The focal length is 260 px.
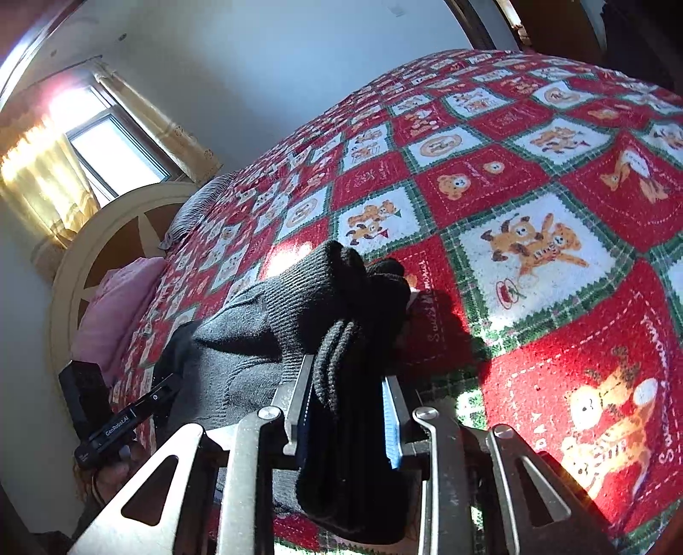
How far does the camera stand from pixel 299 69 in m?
1.58

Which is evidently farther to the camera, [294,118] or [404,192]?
[294,118]

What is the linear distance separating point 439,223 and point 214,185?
1.58 meters

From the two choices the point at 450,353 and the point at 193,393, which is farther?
the point at 193,393

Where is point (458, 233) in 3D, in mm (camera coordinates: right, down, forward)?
(73, -38, 155)

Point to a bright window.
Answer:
(115, 154)

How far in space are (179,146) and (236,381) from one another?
214.3 cm

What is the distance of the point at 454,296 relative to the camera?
13.1 centimetres

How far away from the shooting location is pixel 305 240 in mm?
271

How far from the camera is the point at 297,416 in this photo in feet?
0.26

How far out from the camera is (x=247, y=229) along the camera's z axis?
1.592 ft

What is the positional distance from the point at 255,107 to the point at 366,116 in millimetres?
2058

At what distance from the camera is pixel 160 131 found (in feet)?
4.46

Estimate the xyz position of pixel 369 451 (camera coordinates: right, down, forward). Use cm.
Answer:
(1.0, 6.4, 9.3)

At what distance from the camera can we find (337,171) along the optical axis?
1.180ft

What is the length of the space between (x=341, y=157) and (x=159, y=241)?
1.46 metres

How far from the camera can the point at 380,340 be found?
0.12 metres

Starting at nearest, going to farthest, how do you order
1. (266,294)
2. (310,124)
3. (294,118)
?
(266,294) < (310,124) < (294,118)
